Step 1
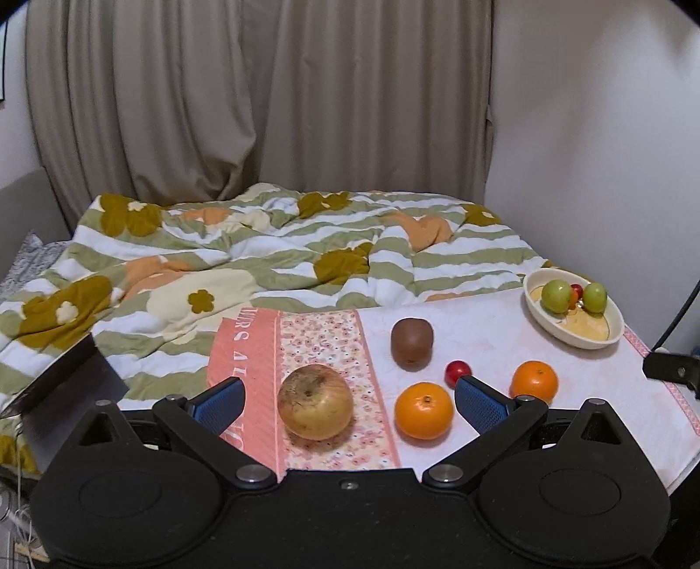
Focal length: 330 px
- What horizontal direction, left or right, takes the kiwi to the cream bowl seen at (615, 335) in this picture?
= right
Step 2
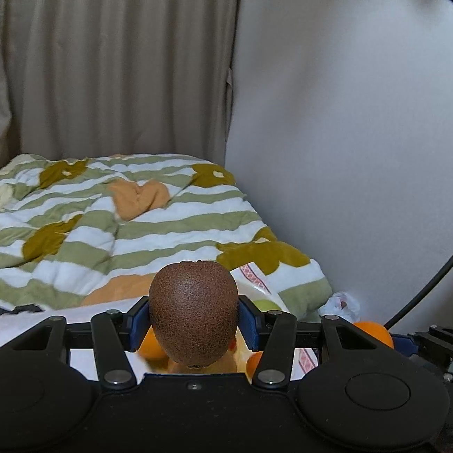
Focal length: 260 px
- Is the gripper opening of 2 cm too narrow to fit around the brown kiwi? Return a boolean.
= True
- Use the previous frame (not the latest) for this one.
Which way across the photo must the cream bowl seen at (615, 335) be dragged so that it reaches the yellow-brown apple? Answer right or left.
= left
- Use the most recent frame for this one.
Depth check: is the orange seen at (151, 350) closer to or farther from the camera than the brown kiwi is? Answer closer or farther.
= farther
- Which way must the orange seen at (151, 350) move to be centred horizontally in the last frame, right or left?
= right
